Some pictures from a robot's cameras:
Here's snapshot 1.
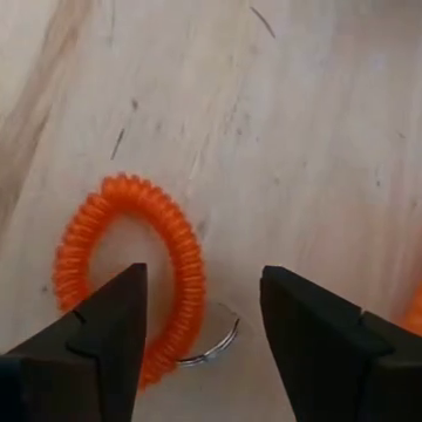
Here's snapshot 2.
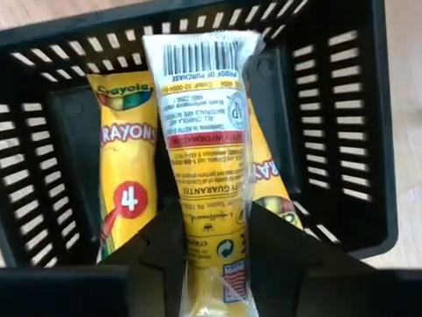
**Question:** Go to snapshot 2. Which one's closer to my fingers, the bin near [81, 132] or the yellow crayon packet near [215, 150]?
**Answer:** The yellow crayon packet

